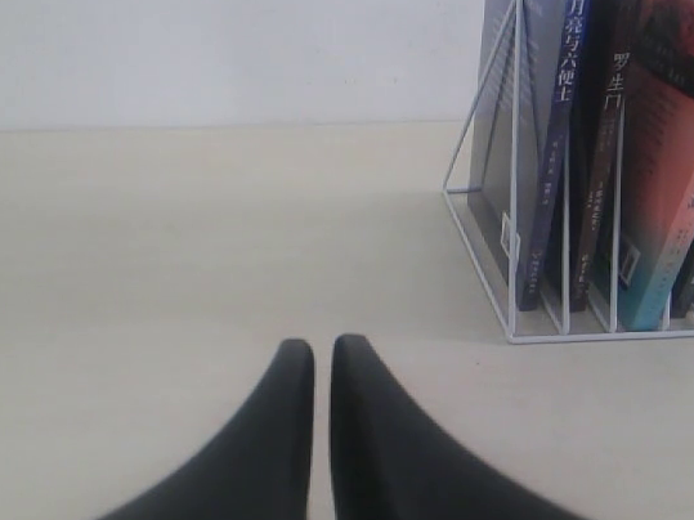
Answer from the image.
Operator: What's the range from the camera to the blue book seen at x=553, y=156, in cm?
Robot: 37.8
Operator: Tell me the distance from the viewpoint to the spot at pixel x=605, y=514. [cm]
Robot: 31.1
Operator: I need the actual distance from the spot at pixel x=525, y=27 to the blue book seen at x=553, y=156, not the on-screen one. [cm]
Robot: 8.3
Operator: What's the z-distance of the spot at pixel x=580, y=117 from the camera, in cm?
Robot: 37.7
